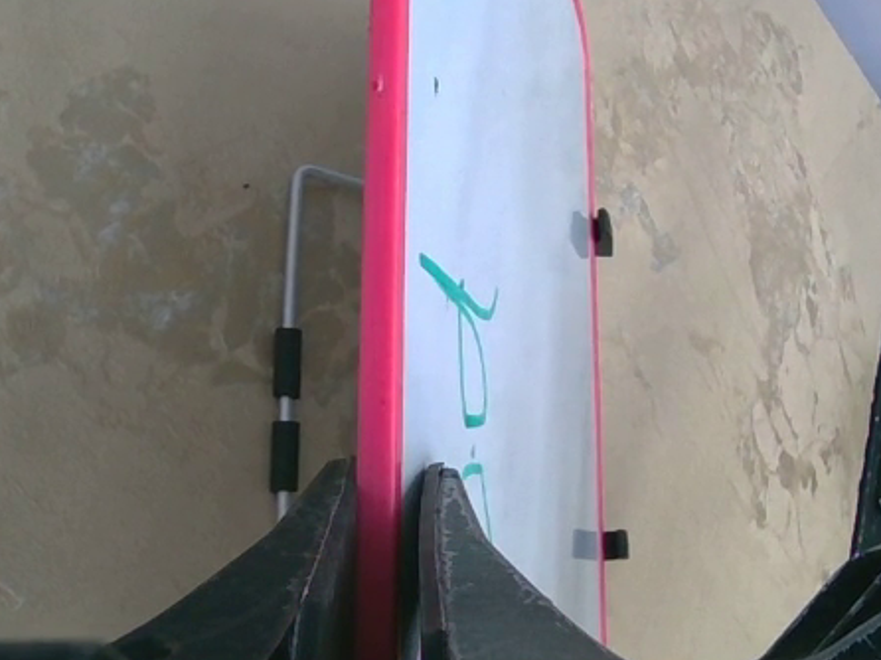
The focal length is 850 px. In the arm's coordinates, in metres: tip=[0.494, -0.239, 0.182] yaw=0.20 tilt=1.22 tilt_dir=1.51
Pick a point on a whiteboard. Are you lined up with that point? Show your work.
Whiteboard: pixel (479, 402)
Spot straight below the gripper: (119, 537)
Offset right in the picture ≈ 0.034 m
Offset up in the picture ≈ 0.023 m
Picture right, in the arm's axes = (cos(yaw), sin(yaw)) = (cos(0.20), sin(0.20)) = (0.980, 0.199)
Picture up, in the arm's axes = (-sin(yaw), cos(yaw)) = (-0.199, 0.980)
Move = offset right · picture right + offset up · picture up = 0.034 · (0.980, 0.199) + 0.023 · (-0.199, 0.980) = (0.029, 0.029) m
New position = tip + move = (0.494, -0.239) + (0.029, 0.029) = (0.523, -0.210) m
Distance to move = √(0.029² + 0.029²) = 0.041 m
Lined up (within 0.02 m)? 0.041 ≥ 0.02, so no
